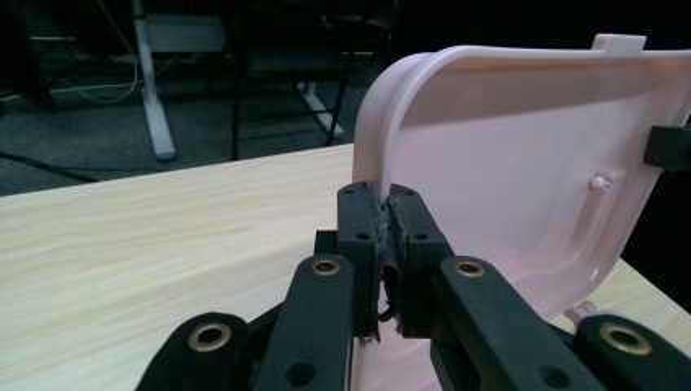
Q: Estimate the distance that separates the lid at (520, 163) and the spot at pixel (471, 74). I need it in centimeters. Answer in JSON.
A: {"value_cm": 6.7}
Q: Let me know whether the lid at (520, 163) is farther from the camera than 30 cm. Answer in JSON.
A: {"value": false}
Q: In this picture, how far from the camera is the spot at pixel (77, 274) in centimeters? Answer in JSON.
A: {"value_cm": 31.1}
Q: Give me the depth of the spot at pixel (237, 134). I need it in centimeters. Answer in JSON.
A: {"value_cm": 131.9}
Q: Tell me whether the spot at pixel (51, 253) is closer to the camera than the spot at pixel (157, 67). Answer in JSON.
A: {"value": true}
